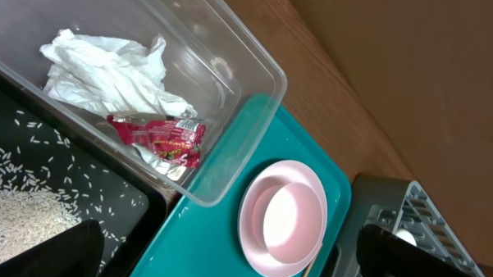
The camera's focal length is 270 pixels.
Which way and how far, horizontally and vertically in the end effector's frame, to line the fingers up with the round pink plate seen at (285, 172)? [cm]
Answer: You'd move 8.8 cm right and 16.6 cm down.
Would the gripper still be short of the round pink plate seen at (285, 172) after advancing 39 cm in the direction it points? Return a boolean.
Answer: false
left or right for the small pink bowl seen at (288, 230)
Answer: For the small pink bowl, it's right.
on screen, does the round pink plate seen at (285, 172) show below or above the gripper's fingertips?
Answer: The round pink plate seen at (285, 172) appears above the gripper's fingertips in the image.
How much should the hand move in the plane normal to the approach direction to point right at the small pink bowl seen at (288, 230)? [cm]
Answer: Go 9.4 cm right and 25.9 cm down.
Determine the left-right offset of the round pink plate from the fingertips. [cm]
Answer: Should be 8.8 cm right.
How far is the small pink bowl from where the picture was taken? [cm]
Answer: That's 44.4 cm.
